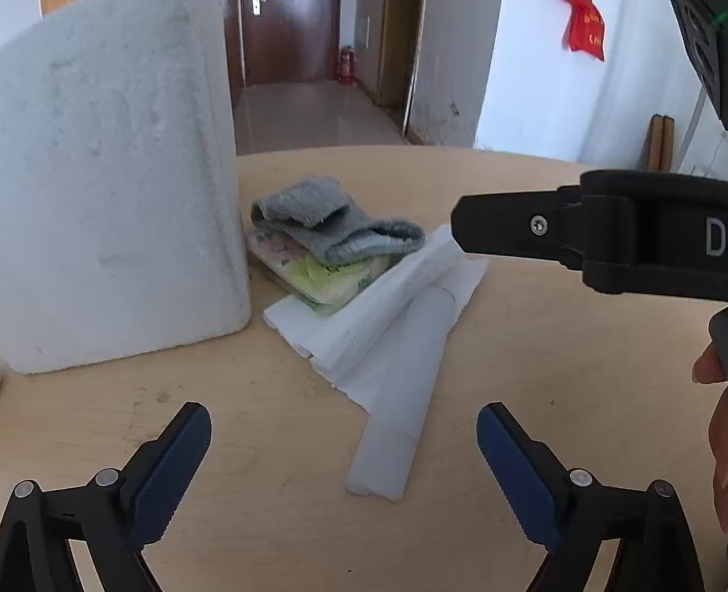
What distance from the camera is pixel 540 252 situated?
0.082 meters

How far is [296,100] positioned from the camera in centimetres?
259.3

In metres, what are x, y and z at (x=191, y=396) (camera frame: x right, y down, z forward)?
(-0.076, 0.044, 0.132)

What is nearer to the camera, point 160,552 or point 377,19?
point 160,552

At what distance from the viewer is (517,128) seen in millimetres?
1348

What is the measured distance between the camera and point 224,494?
10.6cm

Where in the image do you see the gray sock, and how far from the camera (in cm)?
(335, 226), 16.9 cm

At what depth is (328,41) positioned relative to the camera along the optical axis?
2.821 meters

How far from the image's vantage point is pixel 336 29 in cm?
273.2

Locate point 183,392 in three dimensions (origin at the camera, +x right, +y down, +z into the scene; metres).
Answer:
(-0.081, 0.043, 0.133)

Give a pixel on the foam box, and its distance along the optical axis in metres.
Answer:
[76,185], 0.072 metres

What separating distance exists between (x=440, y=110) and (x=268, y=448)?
188.9 cm

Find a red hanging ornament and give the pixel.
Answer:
(585, 24)

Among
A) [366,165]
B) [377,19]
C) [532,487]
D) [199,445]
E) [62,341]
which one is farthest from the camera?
[377,19]

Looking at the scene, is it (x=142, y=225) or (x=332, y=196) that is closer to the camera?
(x=142, y=225)

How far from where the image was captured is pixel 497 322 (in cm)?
17.4

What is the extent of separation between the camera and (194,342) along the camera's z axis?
0.485ft

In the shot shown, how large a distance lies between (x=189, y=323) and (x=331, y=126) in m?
2.370

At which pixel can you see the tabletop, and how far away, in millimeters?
[286,505], 107 millimeters

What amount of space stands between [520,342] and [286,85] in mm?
3714

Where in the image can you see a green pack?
[335, 273]

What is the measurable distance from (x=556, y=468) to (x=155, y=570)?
142 mm
